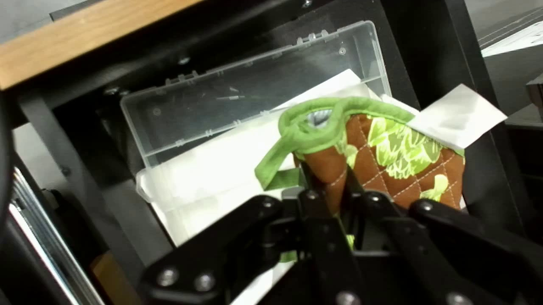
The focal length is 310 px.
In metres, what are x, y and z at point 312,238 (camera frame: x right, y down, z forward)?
(0.012, 0.026, 0.093)

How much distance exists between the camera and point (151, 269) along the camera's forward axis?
8.5 cm

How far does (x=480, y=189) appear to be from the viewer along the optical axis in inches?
10.25

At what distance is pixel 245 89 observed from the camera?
0.25 meters

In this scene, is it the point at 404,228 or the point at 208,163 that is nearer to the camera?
the point at 404,228

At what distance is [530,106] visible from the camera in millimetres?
273

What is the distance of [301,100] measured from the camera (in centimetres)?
25.4

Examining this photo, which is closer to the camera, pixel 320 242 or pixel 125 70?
pixel 320 242

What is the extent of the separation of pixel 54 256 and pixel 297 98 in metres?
0.22

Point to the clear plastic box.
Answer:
(271, 80)

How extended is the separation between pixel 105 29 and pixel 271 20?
4.23 inches

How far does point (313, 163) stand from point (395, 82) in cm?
17.5

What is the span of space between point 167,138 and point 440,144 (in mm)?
187

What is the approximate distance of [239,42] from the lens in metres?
0.24

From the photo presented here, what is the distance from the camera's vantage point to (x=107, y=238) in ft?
0.60

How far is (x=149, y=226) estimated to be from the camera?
217 mm

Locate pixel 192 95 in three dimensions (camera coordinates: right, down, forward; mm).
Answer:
(-61, -45, 242)
